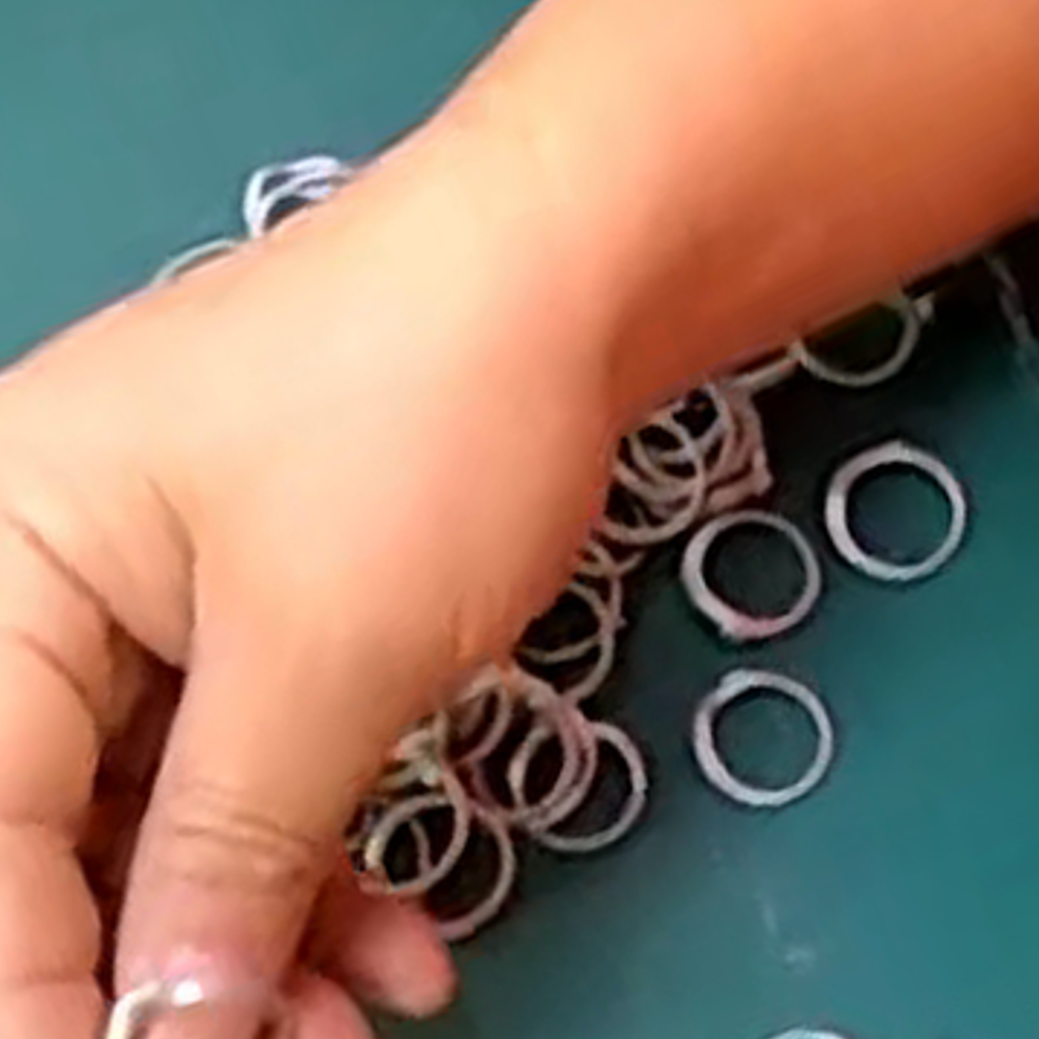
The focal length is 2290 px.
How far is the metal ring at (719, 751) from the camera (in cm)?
34.3
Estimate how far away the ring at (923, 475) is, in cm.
35.8
